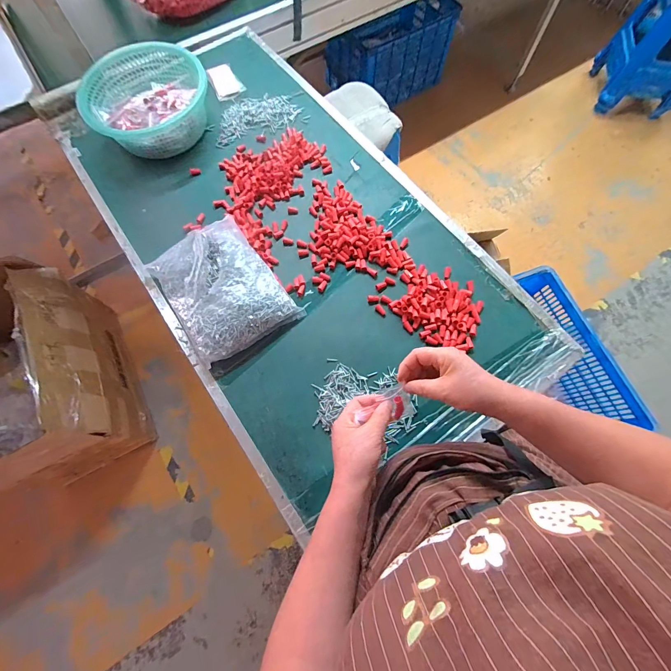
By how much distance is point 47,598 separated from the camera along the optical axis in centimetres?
112.7

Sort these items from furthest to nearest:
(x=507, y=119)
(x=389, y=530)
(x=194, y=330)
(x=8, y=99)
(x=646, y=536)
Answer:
(x=507, y=119)
(x=8, y=99)
(x=194, y=330)
(x=389, y=530)
(x=646, y=536)

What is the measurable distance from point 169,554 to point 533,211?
7.047 ft

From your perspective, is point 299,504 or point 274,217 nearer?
point 299,504

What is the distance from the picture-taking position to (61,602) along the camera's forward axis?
1.112 meters

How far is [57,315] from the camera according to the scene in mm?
1046

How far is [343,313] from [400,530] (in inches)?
15.87

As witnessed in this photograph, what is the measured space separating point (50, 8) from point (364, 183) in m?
0.767

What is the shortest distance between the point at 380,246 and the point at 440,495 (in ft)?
1.615

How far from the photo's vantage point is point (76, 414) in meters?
0.931

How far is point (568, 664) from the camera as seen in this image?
0.147 meters

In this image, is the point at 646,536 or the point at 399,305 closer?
the point at 646,536

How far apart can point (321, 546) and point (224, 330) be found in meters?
0.384

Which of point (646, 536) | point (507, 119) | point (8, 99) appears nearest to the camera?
point (646, 536)

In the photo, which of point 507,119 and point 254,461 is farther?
point 507,119

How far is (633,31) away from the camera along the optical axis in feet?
5.416

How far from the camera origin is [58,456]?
36.14 inches

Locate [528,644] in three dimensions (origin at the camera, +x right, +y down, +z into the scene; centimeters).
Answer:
(9.3, 14.9, 15.7)

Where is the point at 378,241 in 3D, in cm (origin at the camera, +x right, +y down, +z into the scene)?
(9.1, -19.5, 68.1)

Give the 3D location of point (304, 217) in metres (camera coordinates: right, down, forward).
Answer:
(-0.068, -0.258, 0.716)

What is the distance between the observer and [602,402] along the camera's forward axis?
3.659ft

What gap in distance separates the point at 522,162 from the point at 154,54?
1749 mm

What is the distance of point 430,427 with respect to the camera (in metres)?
0.574
